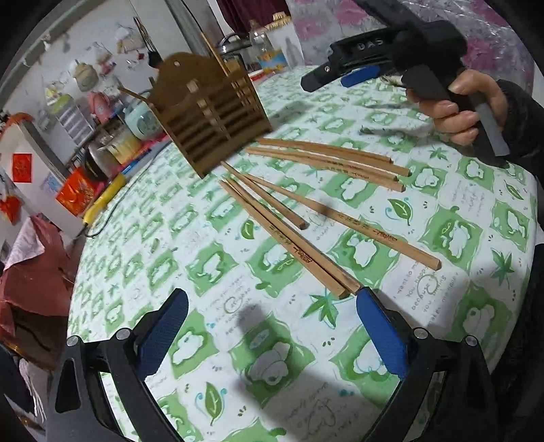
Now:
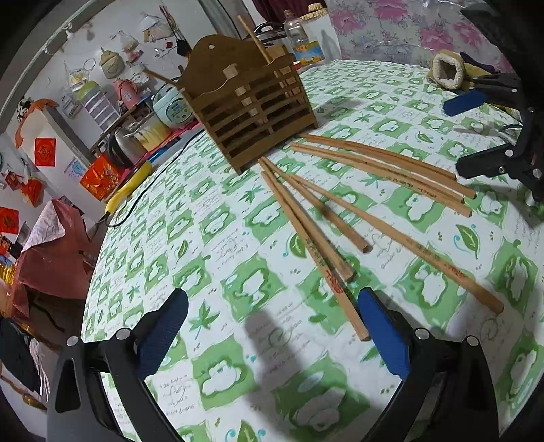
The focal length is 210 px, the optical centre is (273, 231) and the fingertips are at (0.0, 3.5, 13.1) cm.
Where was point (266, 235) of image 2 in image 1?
[222, 225]
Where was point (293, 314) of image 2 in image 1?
[243, 284]
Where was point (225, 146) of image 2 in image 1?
[189, 153]
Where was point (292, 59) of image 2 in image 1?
[247, 71]
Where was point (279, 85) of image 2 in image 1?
[236, 96]
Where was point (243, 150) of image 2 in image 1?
[205, 156]
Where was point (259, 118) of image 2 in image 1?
[218, 126]
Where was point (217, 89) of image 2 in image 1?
[181, 102]
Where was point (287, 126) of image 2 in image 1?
[243, 132]
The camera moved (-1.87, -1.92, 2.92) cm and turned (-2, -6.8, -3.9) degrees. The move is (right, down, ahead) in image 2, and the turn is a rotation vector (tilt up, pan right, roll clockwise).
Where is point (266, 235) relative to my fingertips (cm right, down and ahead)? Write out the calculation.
Match in image 1: (222, 225)
Lens distortion: small
Without the rotation = (222, 225) rotated by (2, 6.8, 3.9) degrees = (248, 215)
Parallax in y = 215 − 235 = -20 px
Pixels from centre = 215 − 231 = -16 px
Depth = (focal length × move down − pixels from centre × move ahead) ÷ parallax = (210 × (-1.92) − (-16) × 2.92) ÷ (-20) = (-403.2 − (-46.72)) ÷ (-20) = -356.48 ÷ (-20) = 17.8 cm
Right of the camera = (x − centre x) × depth ÷ focal length = (266 − 273) × 17.8 ÷ 210 = -0.6 cm
Down from the camera = (y − centre y) × depth ÷ focal length = (235 − 231) × 17.8 ÷ 210 = 0.3 cm
Offset = (right, down, depth) − fingertips = (-0.6, 0.3, 17.8) − (0.0, 3.5, 13.1) = (-0.6, -3.2, 4.7) cm
Between the fingers? no
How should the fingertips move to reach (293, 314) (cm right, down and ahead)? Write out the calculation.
Match in image 1: (243, 284)
Lens distortion: small
Without the rotation = (243, 284) rotated by (2, 6.8, 3.9) degrees = (265, 274)
Parallax in y = 274 − 314 = -40 px
Pixels from centre = 274 − 231 = 43 px
Depth = (focal length × move down − pixels from centre × move ahead) ÷ parallax = (210 × (-1.92) − 43 × 2.92) ÷ (-40) = (-403.2 − 125.56) ÷ (-40) = -528.76 ÷ (-40) = 13.2 cm
Right of the camera ≈ 1.3 cm
Down from the camera ≈ 5.5 cm
Offset = (right, down, depth) − fingertips = (1.3, 5.5, 13.2) − (0.0, 3.5, 13.1) = (1.3, 2.0, 0.1) cm
Between the fingers? no
